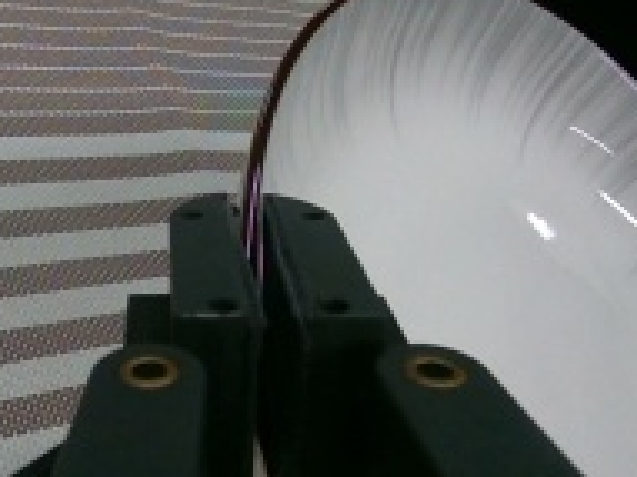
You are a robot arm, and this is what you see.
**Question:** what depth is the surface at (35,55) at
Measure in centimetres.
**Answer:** 29.3 centimetres

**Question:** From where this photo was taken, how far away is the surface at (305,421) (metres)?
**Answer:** 0.078 metres

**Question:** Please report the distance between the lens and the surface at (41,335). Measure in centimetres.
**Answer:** 22.5 centimetres

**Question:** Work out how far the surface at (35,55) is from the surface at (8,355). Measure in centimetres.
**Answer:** 14.2 centimetres

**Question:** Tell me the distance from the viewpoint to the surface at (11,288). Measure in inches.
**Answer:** 9.0 inches

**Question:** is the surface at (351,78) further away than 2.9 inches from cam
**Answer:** yes

